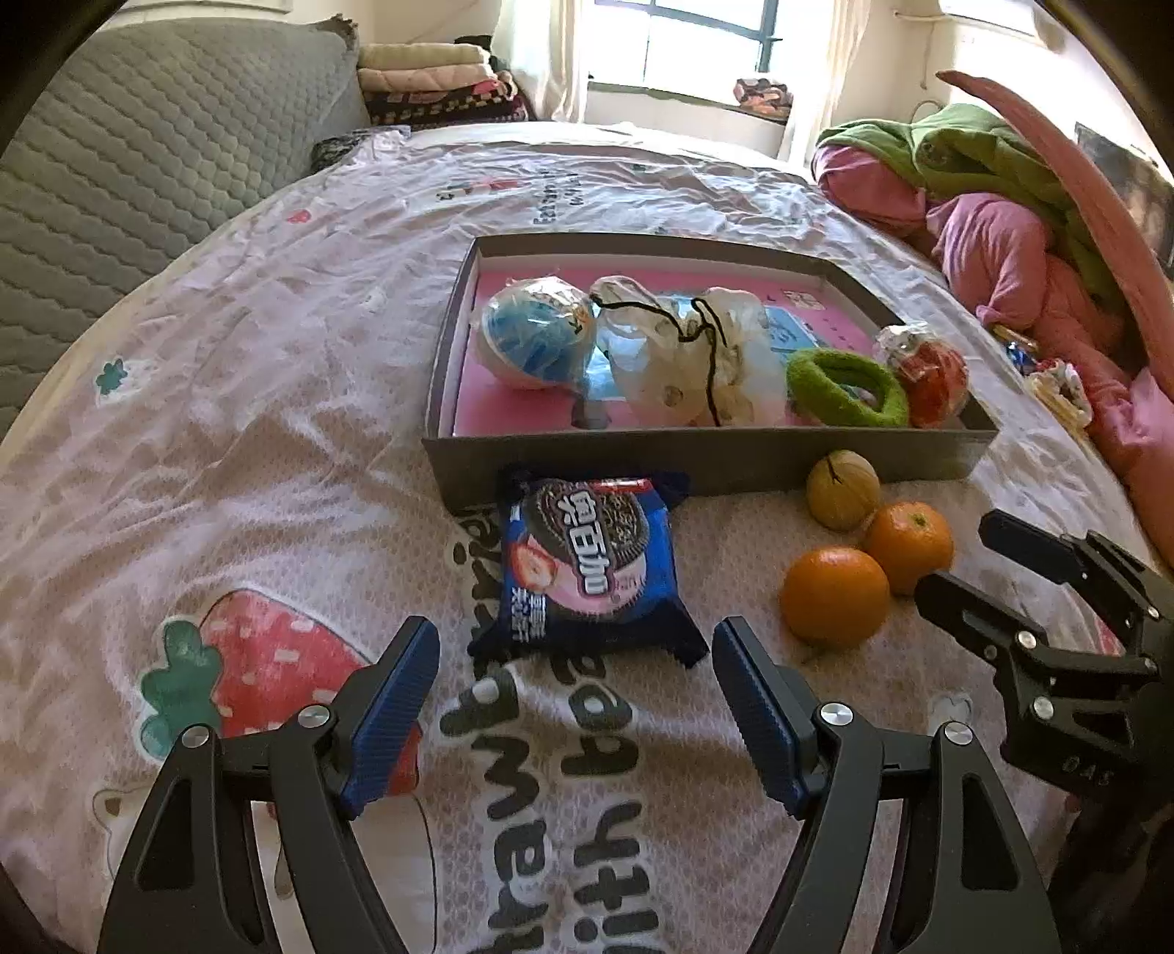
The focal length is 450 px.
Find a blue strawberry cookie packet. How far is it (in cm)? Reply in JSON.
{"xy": [588, 577], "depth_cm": 12.9}
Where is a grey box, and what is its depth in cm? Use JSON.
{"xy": [719, 459], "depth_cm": 16.5}
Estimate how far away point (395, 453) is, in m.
0.19
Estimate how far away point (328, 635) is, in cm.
12.2
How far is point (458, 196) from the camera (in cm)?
42.5
